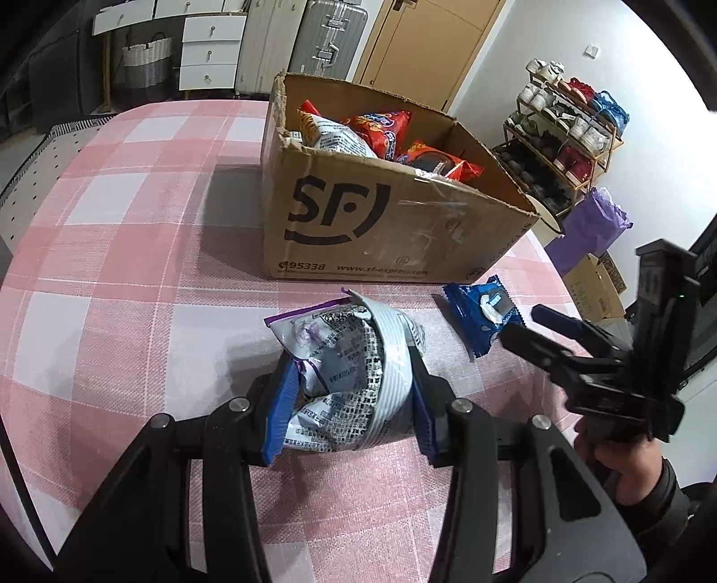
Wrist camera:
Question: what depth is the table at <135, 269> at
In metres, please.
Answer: Roughly 0.179 m from the viewpoint.

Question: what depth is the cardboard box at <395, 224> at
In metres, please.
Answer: Roughly 0.181 m from the viewpoint.

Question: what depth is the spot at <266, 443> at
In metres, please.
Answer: Roughly 0.065 m from the viewpoint.

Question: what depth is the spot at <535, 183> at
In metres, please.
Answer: Roughly 1.661 m from the viewpoint.

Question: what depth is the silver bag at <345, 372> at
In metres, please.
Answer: Roughly 0.106 m from the viewpoint.

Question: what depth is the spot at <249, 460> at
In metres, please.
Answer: Roughly 0.062 m from the viewpoint.

